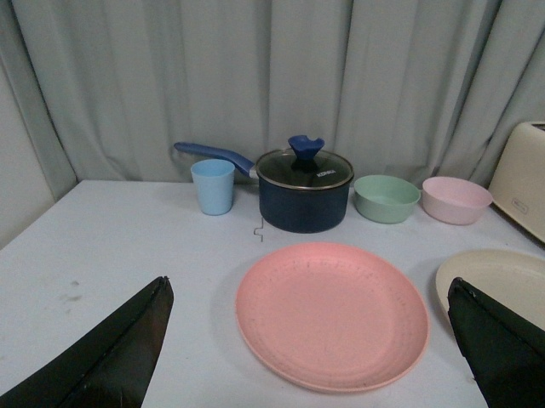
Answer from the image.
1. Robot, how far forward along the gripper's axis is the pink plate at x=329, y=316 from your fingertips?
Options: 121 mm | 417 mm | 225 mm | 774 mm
225 mm
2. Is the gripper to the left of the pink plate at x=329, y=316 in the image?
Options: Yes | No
Yes
